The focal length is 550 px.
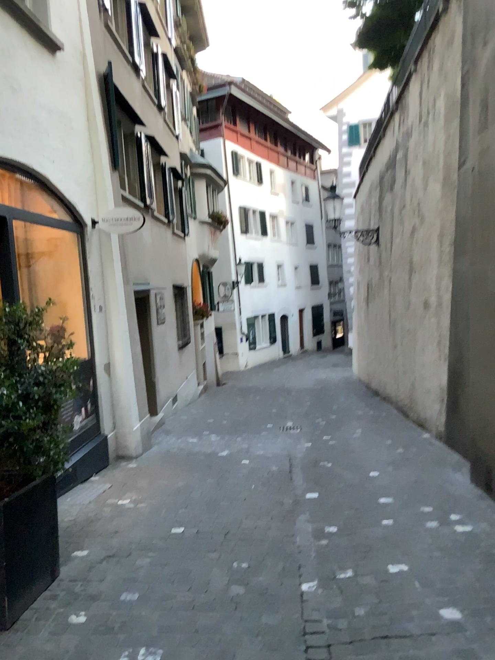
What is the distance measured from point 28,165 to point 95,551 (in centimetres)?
306

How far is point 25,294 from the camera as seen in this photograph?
4426 mm

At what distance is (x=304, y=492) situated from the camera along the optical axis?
4629 millimetres

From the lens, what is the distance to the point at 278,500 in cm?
446

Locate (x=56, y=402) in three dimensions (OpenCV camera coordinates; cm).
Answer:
(-103, 43, 296)

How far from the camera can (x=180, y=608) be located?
108 inches

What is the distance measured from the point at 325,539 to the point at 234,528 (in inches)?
25.6

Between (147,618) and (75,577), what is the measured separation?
0.66 meters

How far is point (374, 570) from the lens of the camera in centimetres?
308

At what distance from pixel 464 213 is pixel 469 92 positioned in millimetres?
982

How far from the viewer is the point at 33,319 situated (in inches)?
117

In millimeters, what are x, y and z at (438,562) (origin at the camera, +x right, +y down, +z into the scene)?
(1097, 1368, 3127)

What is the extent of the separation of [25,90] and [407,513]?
4513 mm

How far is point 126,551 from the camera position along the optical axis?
11.4 feet

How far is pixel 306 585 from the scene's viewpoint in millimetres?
2936

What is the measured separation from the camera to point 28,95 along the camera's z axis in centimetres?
458

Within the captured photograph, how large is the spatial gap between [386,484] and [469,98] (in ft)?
10.9

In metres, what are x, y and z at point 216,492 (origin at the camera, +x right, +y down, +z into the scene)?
(-0.26, 1.46, 4.72)
